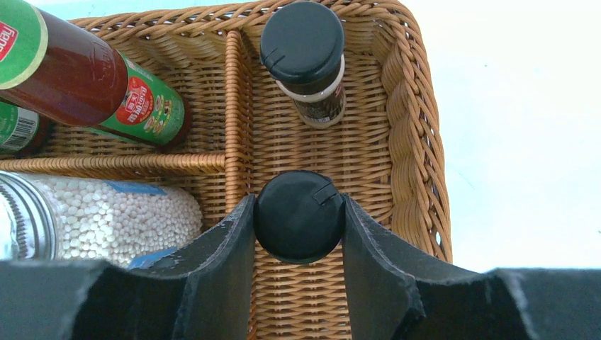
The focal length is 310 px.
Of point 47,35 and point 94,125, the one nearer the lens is point 47,35.
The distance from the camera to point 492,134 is 24 centimetres.
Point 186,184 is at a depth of 25 centimetres.
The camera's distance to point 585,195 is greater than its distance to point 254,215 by 10 centimetres.
